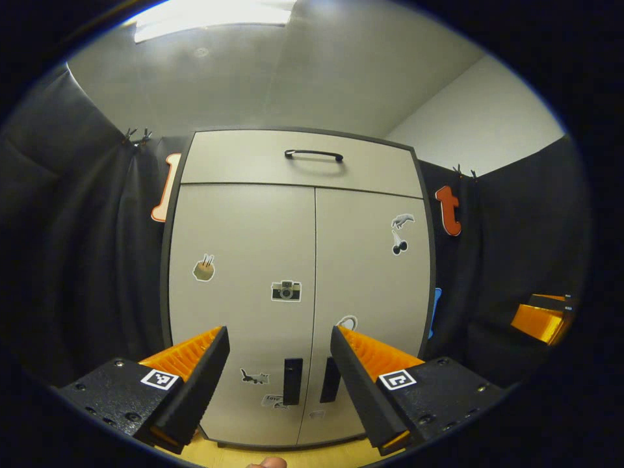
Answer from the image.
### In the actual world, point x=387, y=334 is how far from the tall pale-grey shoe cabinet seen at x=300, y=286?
approximately 20.0 centimetres

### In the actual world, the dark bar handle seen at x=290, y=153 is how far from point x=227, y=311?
approximately 33.5 centimetres

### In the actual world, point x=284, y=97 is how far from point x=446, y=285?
approximately 201.2 centimetres

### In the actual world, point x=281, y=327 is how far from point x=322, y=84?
approximately 201.4 centimetres

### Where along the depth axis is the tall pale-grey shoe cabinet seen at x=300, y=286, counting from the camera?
approximately 31.6 centimetres

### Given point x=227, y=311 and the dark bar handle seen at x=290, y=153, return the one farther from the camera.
the dark bar handle seen at x=290, y=153

